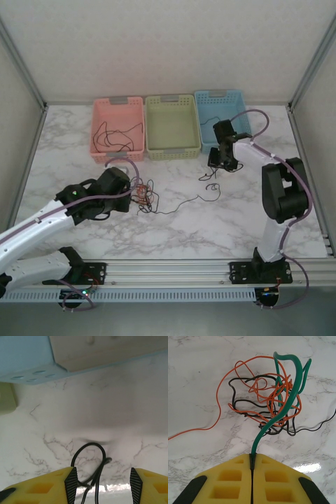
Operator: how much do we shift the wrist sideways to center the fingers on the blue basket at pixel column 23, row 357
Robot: It comes to 23 mm left.
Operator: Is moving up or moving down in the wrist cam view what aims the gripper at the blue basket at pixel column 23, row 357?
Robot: Up, in its own frame.
